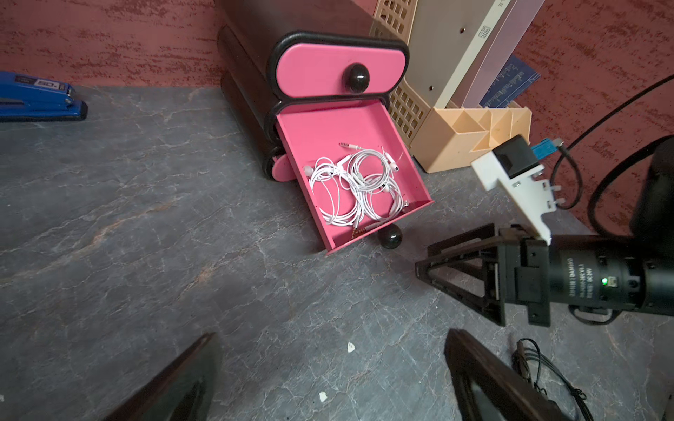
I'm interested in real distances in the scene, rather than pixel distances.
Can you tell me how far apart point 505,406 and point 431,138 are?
0.433 meters

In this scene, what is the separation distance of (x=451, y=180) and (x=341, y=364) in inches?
15.29

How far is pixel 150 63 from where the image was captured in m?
0.404

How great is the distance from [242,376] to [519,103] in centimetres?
80.8

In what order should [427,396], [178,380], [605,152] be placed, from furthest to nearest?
[605,152] > [427,396] > [178,380]

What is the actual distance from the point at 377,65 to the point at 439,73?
189 millimetres

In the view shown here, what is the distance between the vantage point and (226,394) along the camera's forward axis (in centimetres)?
20.0

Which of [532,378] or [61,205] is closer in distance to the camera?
[61,205]

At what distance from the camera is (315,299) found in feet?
0.876

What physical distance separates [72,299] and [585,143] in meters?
0.887

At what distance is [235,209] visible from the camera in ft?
1.008

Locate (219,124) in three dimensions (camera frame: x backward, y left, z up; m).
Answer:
(-0.393, 0.191, 0.131)

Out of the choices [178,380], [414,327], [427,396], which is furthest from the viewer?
[414,327]

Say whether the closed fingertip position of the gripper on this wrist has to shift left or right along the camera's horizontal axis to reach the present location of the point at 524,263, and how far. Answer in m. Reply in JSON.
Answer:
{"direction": "right", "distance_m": 0.152}

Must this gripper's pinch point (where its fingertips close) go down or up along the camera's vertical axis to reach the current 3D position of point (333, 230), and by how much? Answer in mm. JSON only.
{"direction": "up", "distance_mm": 26}

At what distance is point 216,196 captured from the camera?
311 millimetres

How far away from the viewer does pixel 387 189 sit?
33.0 centimetres

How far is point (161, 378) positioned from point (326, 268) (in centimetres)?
22.8

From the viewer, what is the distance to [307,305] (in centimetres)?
26.0

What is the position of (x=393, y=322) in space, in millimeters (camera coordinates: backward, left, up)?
(-275, -68, -124)

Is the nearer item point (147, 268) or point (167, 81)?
point (147, 268)

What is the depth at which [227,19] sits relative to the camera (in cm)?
29.4

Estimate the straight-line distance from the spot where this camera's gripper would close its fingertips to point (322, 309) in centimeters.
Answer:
17.7

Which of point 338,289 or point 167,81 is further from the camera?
point 167,81

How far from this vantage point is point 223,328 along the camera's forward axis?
0.746 feet

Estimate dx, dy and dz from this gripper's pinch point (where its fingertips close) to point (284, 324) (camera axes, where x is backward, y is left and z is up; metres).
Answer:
(-0.148, 0.051, -0.061)

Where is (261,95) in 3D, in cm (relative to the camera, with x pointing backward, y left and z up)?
(-28.2, 8.7, 12.6)
